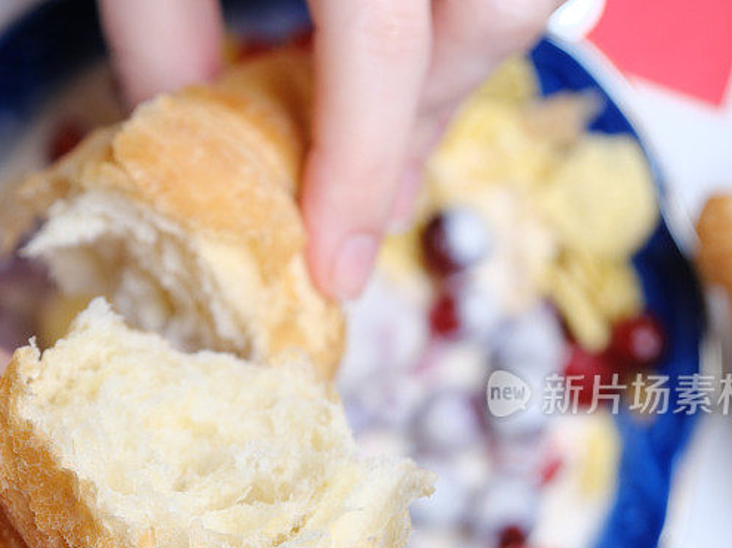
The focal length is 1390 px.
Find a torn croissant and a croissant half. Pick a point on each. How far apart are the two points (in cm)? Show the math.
Torn croissant: at (179, 495), depth ~ 20.7 cm
Croissant half: at (192, 216), depth ~ 23.2 cm
Gap across the image ~ 4.5 cm
Depth gap = 23.2 - 20.7 = 2.5 cm
Total distance = sqrt(gap across the image**2 + depth gap**2) = sqrt(4.5**2 + 2.5**2) = 5.1 cm
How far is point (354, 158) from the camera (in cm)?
24.1
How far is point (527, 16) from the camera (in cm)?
25.1
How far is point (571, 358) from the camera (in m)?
0.34
